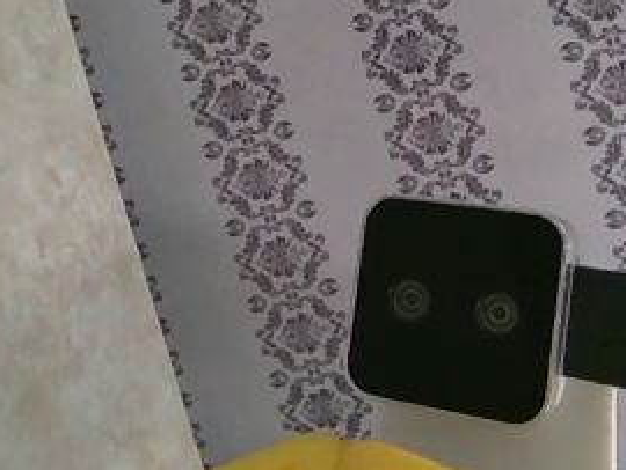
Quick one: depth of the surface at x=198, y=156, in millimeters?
The camera is 676 millimeters from the surface at x=198, y=156.
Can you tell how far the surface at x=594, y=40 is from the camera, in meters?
Its depth is about 0.608 meters.
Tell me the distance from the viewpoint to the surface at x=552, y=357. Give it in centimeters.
The depth is 17.6 centimeters.
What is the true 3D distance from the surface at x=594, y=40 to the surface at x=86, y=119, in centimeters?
About 34.3 centimeters apart.
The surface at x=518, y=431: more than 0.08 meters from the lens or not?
Yes.
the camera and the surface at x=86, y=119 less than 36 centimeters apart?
No.
